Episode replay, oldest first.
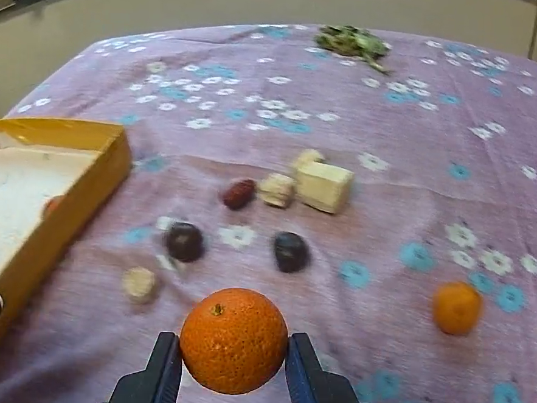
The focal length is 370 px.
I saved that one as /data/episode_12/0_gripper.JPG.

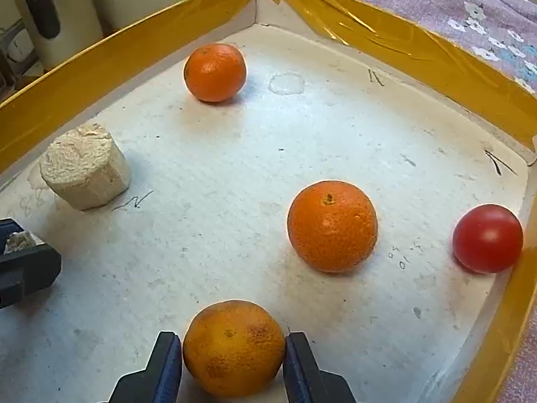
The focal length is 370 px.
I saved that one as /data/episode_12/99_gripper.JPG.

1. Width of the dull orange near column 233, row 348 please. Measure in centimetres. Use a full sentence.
The real-world width of the dull orange near column 233, row 348 is close to 3 cm.
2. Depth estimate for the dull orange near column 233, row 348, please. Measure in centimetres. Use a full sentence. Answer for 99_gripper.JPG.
The distance from the camera to the dull orange near column 233, row 348 comes out to 10 cm.
